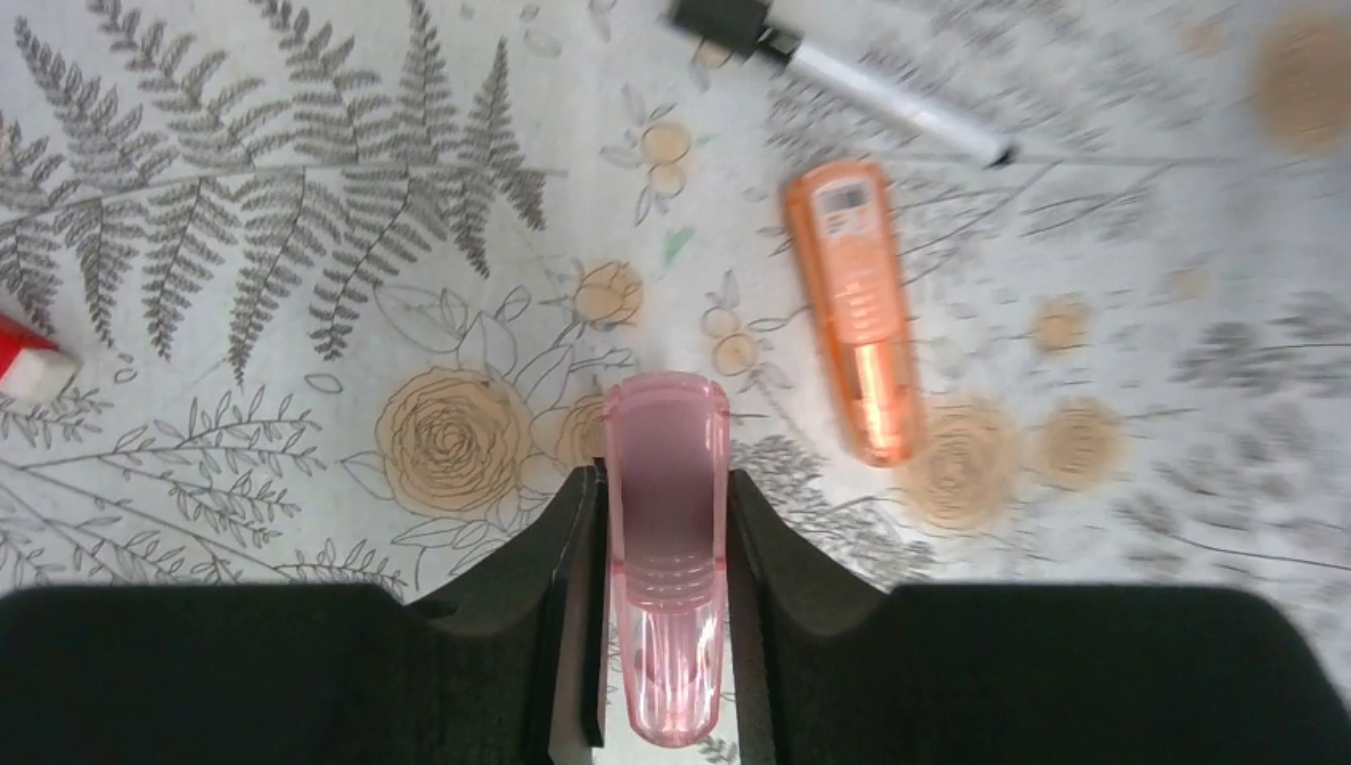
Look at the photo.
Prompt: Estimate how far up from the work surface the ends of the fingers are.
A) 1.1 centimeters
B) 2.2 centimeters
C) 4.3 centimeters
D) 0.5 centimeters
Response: C) 4.3 centimeters

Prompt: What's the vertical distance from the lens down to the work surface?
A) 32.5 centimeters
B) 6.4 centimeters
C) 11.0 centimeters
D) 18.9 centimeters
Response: D) 18.9 centimeters

